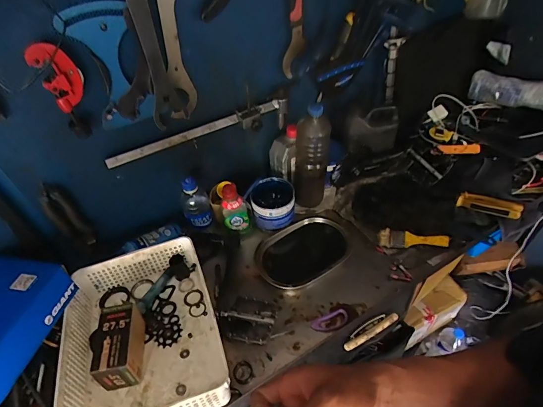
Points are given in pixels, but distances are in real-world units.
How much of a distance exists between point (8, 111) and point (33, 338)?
1.171 feet

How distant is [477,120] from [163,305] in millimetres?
939

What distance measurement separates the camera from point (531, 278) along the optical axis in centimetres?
118.3

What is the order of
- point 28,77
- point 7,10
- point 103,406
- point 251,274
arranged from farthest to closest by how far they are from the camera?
point 251,274 > point 103,406 > point 28,77 > point 7,10

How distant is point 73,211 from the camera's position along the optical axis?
0.67 m

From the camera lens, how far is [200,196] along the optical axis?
79.3cm

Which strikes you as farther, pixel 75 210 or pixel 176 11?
pixel 75 210

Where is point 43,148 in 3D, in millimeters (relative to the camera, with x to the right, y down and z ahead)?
(-379, -92, 580)

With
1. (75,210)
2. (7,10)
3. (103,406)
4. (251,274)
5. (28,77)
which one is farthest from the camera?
(251,274)

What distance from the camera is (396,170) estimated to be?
0.92m

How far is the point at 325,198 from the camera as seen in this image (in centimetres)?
93.2

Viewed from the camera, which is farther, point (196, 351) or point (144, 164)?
point (144, 164)

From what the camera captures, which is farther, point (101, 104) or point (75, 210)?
point (75, 210)

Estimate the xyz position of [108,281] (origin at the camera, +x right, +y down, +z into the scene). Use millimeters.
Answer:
(-340, 163, 724)

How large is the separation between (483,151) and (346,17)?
463mm

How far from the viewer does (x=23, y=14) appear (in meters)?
0.47

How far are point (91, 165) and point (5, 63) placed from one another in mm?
201

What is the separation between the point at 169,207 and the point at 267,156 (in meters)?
0.26

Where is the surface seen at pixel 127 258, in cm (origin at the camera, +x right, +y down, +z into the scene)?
(-29.4, 11.3, 71.0)

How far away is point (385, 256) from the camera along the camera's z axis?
0.76 m

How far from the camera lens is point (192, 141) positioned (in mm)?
709

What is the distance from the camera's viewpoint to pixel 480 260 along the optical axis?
112.3 cm

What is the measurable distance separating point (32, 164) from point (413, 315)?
1.06m
